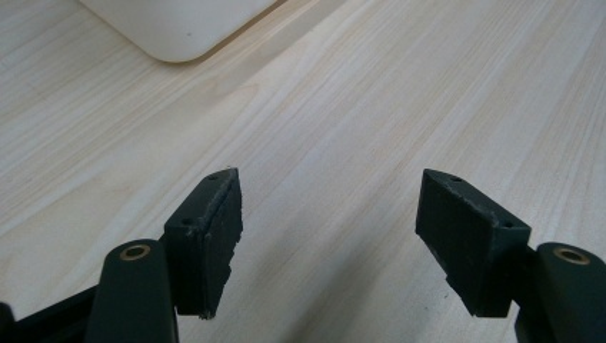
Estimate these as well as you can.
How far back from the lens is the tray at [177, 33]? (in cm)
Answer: That's 15.3 cm.
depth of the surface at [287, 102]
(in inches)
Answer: The depth is 6.4 in.
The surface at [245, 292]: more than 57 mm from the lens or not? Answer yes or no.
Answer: yes
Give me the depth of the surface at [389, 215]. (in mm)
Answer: Close to 134 mm.
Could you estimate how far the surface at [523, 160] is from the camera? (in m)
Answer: It's roughly 0.145 m from the lens.
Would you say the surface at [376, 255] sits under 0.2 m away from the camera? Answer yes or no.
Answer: yes
